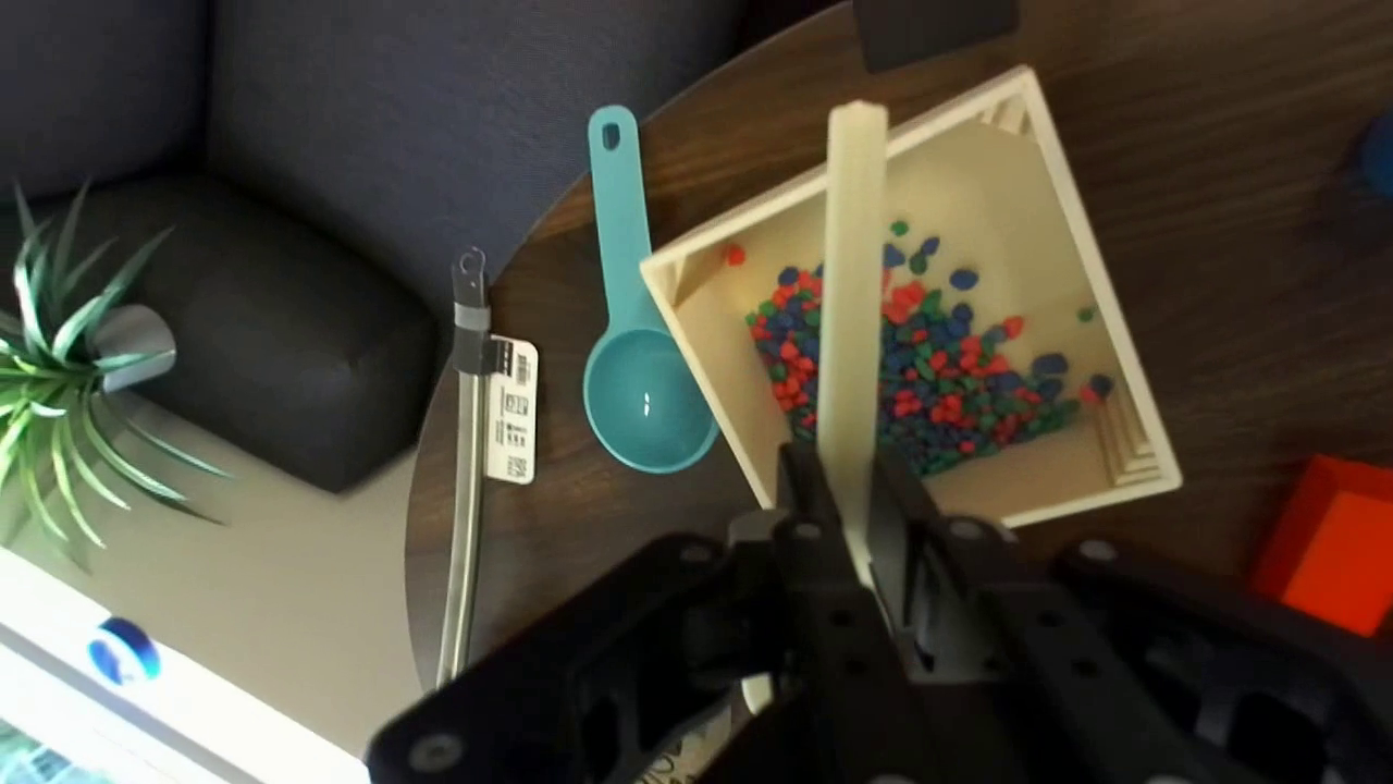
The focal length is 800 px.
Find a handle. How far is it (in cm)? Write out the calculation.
Pixel: (616, 164)
Endpoints: (607, 107), (637, 327)
Size in the image = sqrt((637 - 607)**2 + (327 - 107)**2) = 222 px
Physical size ~ 8.8 cm
Distance = focal length * physical size / size in the image = 800 * 8.8 / 222 = 31.7 cm
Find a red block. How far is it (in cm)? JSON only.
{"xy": [1322, 570], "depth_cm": 27.0}
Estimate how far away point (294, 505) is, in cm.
118.5
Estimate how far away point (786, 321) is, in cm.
31.8
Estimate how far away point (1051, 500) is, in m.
0.261
